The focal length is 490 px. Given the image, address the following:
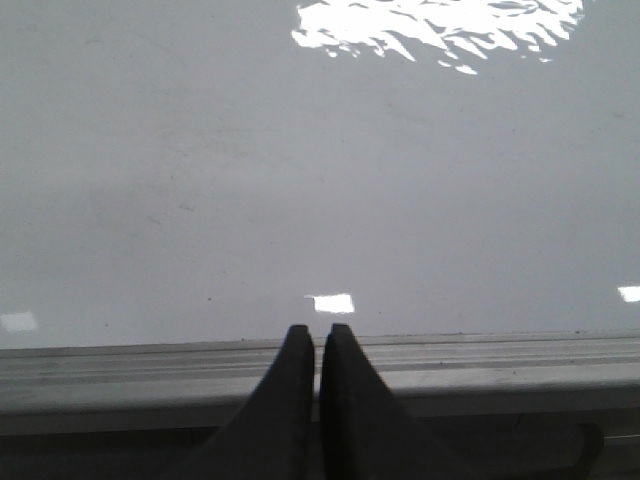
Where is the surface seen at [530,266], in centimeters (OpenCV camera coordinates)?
(7.7, 1.7, 18.1)

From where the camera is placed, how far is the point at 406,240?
0.177 metres

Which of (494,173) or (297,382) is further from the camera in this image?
(494,173)

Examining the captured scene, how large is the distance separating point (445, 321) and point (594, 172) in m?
0.081

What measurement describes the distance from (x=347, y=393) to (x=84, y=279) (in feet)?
0.379

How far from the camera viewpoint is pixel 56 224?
16.5 cm

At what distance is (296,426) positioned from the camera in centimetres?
7.4

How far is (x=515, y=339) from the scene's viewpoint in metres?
0.175

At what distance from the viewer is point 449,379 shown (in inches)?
6.35

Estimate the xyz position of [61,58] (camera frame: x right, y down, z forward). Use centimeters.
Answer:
(-8.9, -5.5, 17.0)

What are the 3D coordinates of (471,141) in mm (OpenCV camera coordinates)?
(56, -29, 184)

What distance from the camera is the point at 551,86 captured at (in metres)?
0.190

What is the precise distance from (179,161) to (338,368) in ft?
0.353

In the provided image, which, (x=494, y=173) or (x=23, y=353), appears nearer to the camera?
(x=23, y=353)

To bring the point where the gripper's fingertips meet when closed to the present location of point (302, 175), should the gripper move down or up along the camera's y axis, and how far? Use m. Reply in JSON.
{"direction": "up", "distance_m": 0.049}

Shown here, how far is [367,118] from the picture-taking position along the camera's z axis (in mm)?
181

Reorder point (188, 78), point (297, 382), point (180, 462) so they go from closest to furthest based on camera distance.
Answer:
1. point (180, 462)
2. point (297, 382)
3. point (188, 78)

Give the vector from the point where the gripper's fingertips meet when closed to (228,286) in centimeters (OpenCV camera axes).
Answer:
(-3.1, -1.0, 5.3)

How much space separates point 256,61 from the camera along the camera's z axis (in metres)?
0.178

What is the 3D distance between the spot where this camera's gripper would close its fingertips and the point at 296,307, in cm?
5.4

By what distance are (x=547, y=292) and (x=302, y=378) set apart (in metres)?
0.126

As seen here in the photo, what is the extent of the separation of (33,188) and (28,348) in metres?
0.052

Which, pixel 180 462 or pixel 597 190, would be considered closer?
pixel 180 462

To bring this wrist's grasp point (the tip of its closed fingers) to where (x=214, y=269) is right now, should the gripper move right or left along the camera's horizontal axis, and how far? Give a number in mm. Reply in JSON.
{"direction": "left", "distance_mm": 36}

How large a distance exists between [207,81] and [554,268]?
142mm

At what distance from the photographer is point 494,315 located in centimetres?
17.7

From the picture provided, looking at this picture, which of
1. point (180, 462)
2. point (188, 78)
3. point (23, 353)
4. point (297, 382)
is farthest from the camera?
point (188, 78)
